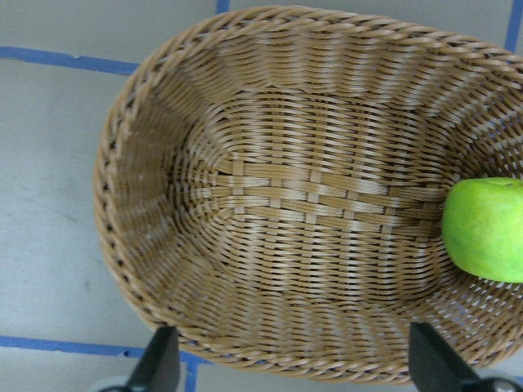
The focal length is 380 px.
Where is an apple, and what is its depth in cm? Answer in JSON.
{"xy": [482, 224], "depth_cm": 25.5}
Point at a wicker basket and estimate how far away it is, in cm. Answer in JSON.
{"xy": [286, 147], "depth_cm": 30.1}
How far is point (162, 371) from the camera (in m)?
0.122
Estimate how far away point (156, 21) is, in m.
0.286
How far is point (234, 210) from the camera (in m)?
0.306
